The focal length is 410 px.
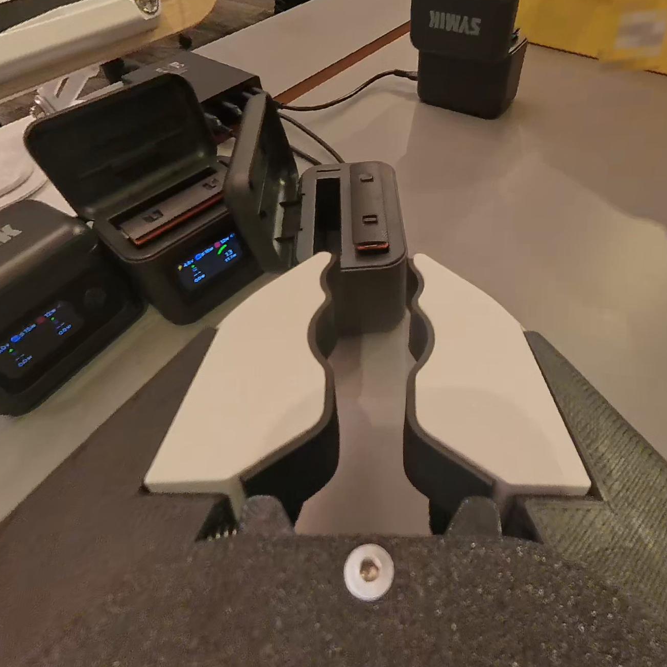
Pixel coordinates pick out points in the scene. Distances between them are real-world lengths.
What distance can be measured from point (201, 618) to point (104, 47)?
10.40 inches

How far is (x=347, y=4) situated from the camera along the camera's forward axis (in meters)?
0.48

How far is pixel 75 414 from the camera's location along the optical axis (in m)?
0.20

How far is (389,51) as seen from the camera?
1.278ft

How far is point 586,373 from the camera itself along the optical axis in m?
0.18

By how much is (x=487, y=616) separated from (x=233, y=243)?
187 mm

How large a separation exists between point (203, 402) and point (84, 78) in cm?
28.2

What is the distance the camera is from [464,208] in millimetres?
245

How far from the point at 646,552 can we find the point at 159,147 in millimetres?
240

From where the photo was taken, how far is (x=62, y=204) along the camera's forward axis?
0.28 metres

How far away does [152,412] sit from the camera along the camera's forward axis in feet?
0.26

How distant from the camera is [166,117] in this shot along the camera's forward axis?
20.4 cm

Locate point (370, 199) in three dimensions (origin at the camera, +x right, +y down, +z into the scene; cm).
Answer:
(1.8, -6.2, 17.7)

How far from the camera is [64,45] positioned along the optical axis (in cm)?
18.8

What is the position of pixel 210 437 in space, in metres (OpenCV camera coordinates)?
(-0.020, 0.016, 0.074)

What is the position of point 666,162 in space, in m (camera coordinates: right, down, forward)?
(0.230, -0.120, 0.247)
